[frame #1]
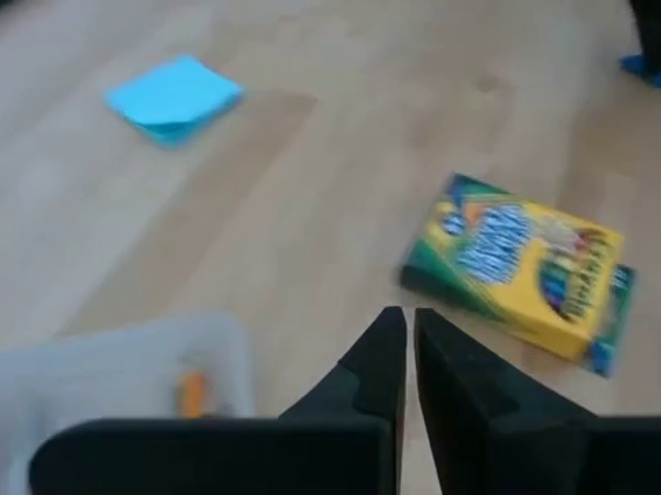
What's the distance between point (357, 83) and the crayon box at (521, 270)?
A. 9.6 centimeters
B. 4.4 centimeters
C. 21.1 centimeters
C. 21.1 centimeters
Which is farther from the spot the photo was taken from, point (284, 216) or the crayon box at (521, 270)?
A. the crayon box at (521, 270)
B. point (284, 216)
B. point (284, 216)
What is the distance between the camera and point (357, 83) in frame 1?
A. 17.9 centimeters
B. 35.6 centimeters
B. 35.6 centimeters
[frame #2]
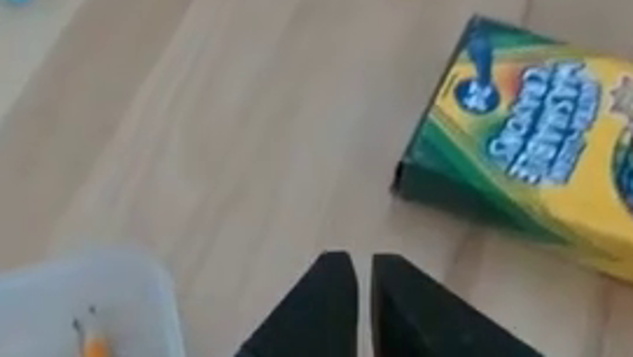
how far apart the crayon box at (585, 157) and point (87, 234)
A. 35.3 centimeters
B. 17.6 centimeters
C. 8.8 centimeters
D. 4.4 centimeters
B. 17.6 centimeters
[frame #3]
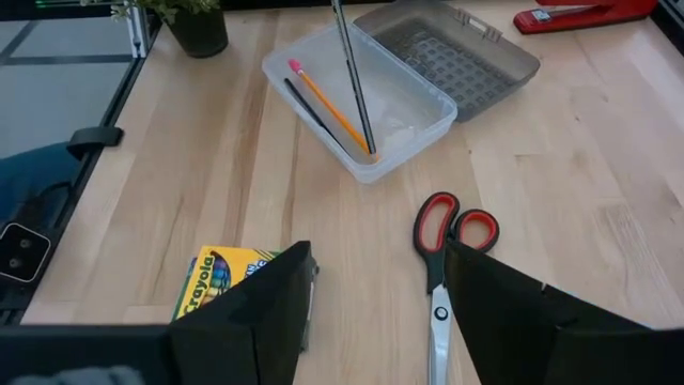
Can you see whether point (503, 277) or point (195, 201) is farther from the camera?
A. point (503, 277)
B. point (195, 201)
B. point (195, 201)
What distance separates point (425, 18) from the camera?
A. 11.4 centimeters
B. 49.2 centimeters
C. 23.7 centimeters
B. 49.2 centimeters
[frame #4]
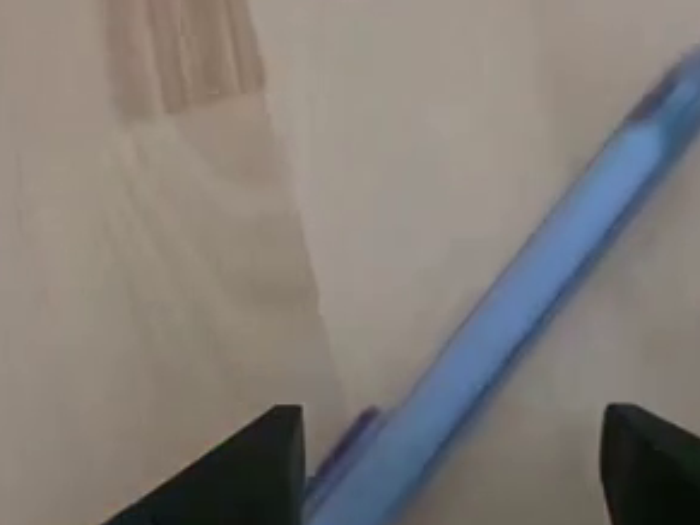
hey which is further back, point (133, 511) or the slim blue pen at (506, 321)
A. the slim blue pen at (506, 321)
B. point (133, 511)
A. the slim blue pen at (506, 321)
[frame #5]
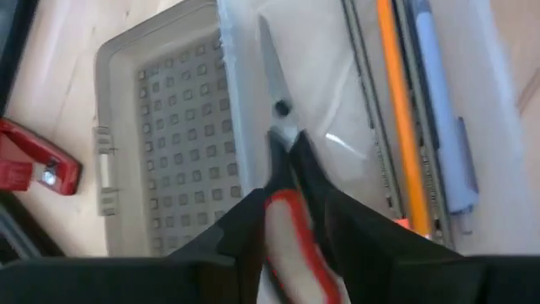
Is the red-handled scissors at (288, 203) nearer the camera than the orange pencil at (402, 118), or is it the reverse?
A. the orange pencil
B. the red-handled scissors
A. the orange pencil
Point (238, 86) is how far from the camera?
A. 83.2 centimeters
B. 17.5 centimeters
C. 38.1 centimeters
B. 17.5 centimeters
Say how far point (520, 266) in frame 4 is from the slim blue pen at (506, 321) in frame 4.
0.9 centimeters
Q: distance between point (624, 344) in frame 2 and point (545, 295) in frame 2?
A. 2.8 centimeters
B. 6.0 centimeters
A. 2.8 centimeters
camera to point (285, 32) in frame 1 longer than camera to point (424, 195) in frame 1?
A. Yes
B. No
A. Yes
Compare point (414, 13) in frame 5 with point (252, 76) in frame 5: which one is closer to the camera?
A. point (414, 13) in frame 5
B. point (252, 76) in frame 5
A. point (414, 13) in frame 5
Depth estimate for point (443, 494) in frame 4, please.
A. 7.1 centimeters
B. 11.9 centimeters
B. 11.9 centimeters
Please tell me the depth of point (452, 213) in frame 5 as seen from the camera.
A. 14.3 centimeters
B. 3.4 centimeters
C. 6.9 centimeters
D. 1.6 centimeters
A. 14.3 centimeters
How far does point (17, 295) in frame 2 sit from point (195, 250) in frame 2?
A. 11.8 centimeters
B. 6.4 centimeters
B. 6.4 centimeters
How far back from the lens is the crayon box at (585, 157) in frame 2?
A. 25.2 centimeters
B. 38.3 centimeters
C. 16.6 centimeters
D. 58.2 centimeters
A. 25.2 centimeters
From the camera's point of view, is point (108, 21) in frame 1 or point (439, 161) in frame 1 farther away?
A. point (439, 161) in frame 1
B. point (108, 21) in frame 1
B. point (108, 21) in frame 1
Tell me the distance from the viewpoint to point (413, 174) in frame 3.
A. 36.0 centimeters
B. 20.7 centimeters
A. 36.0 centimeters
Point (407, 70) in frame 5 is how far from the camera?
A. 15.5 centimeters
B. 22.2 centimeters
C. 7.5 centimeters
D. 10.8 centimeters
A. 15.5 centimeters
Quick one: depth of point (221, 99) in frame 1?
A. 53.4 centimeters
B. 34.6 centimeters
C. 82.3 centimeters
B. 34.6 centimeters
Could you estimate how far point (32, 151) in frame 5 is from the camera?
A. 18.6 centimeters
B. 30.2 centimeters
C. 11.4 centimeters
B. 30.2 centimeters
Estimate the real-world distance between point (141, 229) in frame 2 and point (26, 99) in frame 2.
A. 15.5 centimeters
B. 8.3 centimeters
B. 8.3 centimeters
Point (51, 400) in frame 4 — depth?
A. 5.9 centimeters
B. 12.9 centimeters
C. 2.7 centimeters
B. 12.9 centimeters
